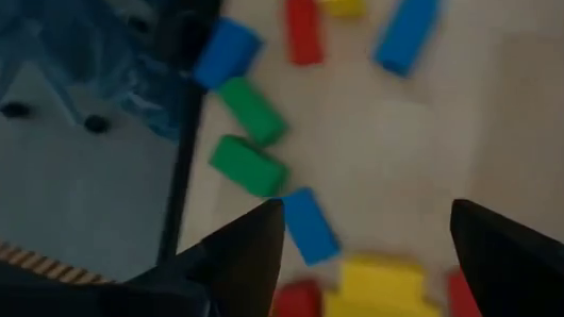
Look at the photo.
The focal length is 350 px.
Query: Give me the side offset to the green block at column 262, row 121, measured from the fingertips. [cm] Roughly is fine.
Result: Maybe 7 cm to the left.
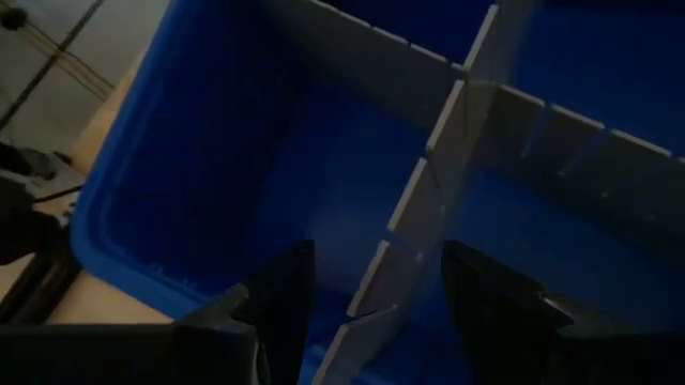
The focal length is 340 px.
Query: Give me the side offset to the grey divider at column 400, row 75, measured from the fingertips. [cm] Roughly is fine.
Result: Maybe 3 cm to the right.
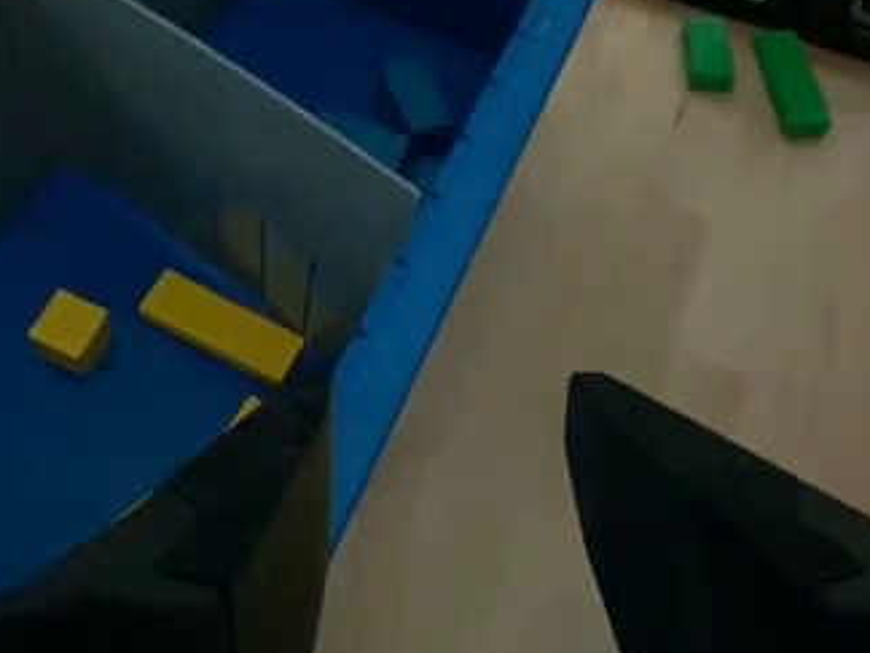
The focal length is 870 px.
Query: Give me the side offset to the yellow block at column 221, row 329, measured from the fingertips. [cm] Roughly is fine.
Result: Maybe 9 cm to the left.
